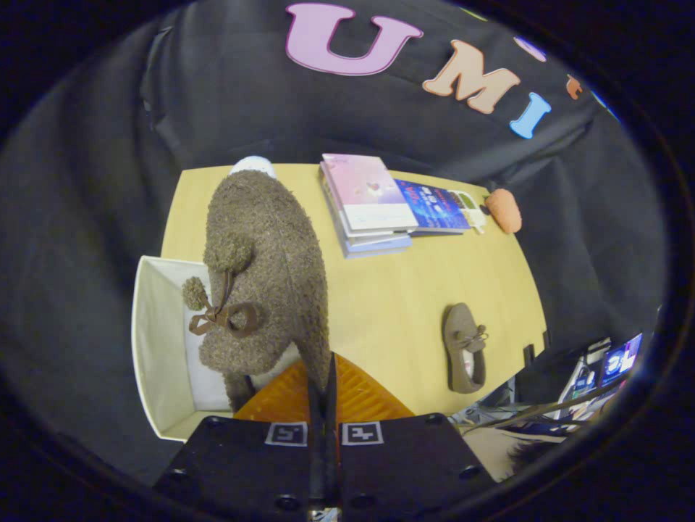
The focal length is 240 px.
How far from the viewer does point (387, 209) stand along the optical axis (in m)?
0.48

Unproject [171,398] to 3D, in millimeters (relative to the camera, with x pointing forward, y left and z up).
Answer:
(200, 235, -213)

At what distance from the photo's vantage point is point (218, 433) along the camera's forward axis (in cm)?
4.8

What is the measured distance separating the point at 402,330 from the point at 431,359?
98mm

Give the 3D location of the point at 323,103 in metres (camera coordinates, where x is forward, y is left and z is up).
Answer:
(0.523, 0.054, 0.508)

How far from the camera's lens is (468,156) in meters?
0.78

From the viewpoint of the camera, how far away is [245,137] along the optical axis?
571mm

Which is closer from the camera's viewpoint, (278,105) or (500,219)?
(278,105)

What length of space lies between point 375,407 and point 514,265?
837mm

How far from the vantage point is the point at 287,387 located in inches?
3.78

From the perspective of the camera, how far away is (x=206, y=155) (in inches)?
22.75

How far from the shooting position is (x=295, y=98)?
48.9cm

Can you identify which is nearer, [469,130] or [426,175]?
[469,130]

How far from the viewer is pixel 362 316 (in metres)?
0.44

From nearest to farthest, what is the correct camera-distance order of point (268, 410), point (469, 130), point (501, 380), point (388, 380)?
point (268, 410)
point (388, 380)
point (501, 380)
point (469, 130)

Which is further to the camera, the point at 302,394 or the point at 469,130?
the point at 469,130

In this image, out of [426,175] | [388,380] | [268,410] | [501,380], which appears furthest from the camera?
[426,175]

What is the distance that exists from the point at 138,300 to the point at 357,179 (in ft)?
1.58

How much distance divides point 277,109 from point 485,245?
2.547 feet

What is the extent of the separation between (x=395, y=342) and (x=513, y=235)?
29.38 inches

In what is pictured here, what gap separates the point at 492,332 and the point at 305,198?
62.1cm

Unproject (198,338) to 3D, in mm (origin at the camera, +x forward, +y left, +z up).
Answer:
(330, 254, -153)

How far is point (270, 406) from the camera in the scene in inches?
3.06
